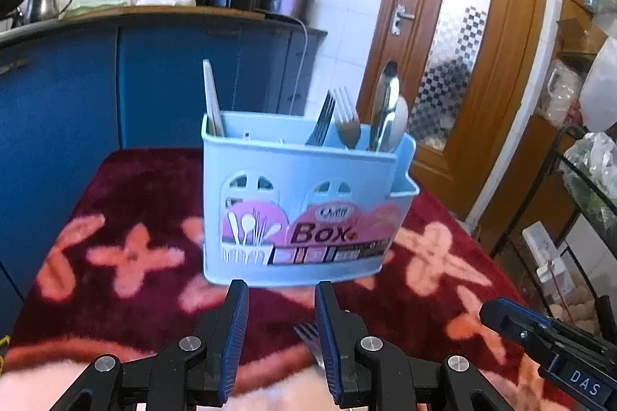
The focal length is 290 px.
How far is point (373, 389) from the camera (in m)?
0.062
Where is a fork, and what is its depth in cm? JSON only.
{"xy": [308, 336], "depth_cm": 21.8}
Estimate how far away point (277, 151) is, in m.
0.187
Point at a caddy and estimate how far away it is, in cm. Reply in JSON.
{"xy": [304, 216], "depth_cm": 21.9}
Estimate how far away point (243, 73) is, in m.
0.920
